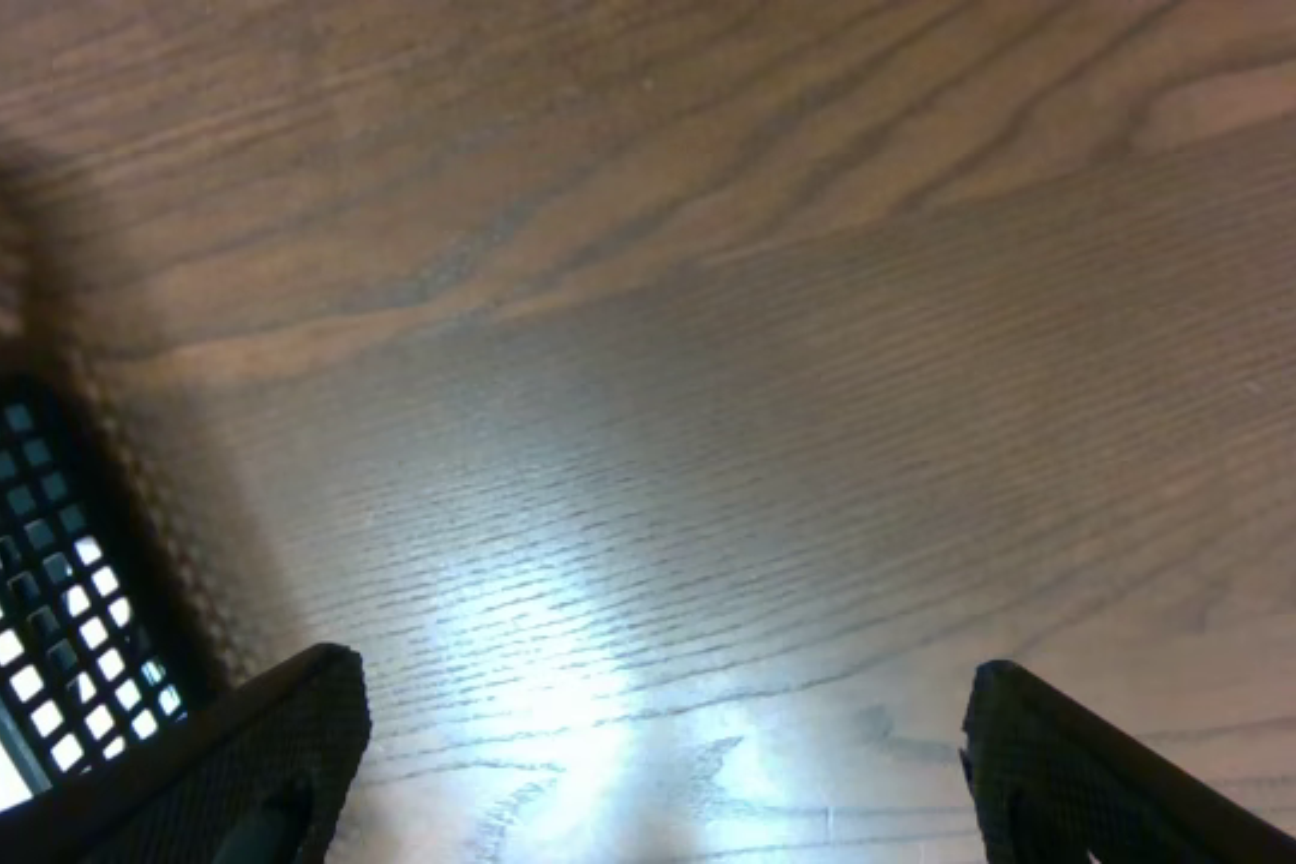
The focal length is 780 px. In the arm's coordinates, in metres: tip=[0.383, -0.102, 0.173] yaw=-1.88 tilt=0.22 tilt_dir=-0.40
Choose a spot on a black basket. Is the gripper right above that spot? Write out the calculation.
Black basket: at (56, 668)
Spot straight below the gripper: (653, 417)
Offset right in the picture: about -0.182 m
Offset up in the picture: about -0.068 m
Picture right, in the arm's axes = (cos(yaw), sin(yaw)) = (cos(-1.88), sin(-1.88)) = (-0.304, -0.953)
Picture up, in the arm's axes = (-sin(yaw), cos(yaw)) = (0.953, -0.304)
Move = offset right * picture right + offset up * picture up = -0.182 * (-0.304, -0.953) + (-0.068) * (0.953, -0.304) = (-0.009, 0.194) m
New position = tip + move = (0.383, -0.102) + (-0.009, 0.194) = (0.374, 0.092) m
Length of the move = sqrt((-0.009)^2 + 0.194^2) = 0.194 m
Lined up (within 0.02 m)? 0.194 >= 0.02, so no
